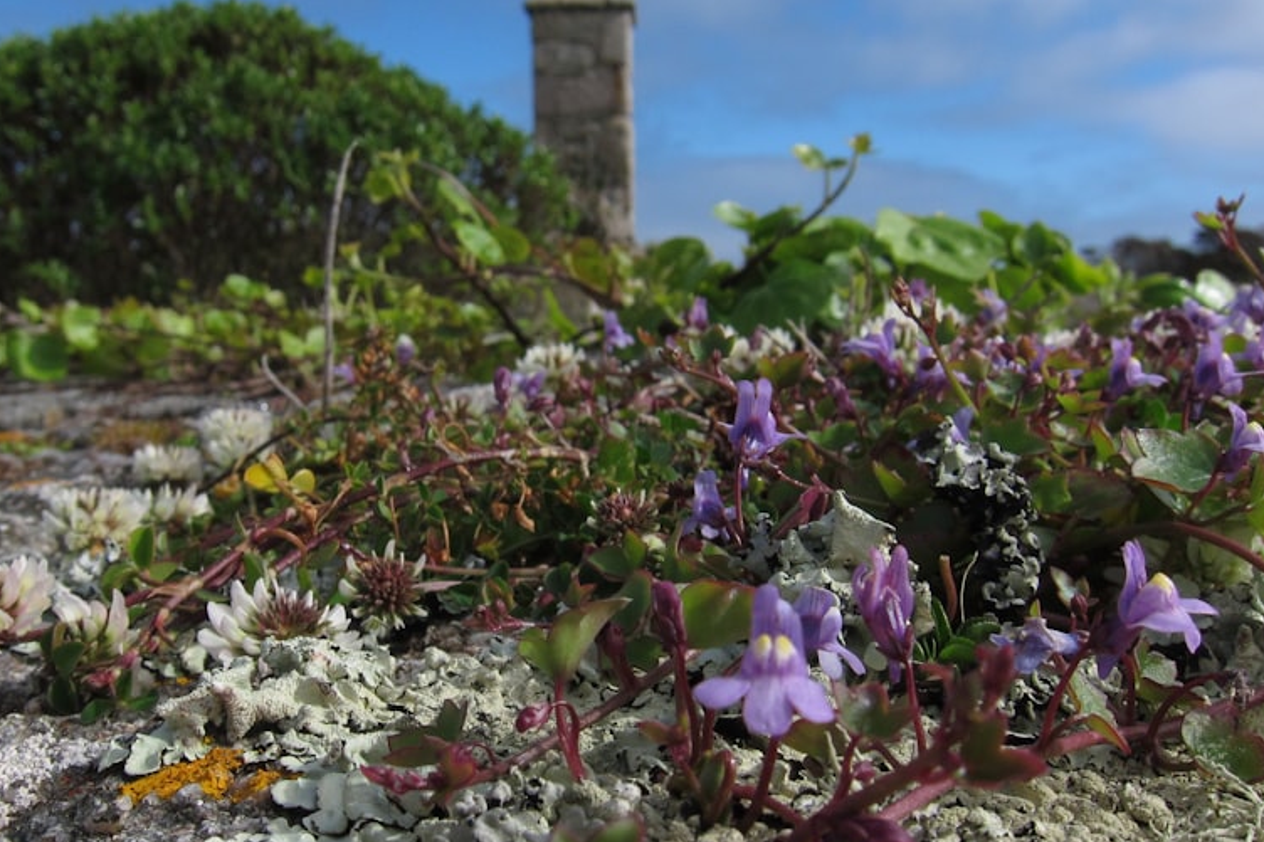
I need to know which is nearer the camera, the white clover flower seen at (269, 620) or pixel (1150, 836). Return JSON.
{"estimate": "pixel (1150, 836)"}
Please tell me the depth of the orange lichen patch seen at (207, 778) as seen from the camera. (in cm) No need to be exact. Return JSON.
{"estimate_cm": 17}
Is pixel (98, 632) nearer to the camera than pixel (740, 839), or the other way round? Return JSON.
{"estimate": "pixel (740, 839)"}
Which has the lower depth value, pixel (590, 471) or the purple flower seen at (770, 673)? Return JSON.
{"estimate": "purple flower seen at (770, 673)"}
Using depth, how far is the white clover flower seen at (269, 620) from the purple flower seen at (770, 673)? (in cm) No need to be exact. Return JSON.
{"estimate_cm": 7}
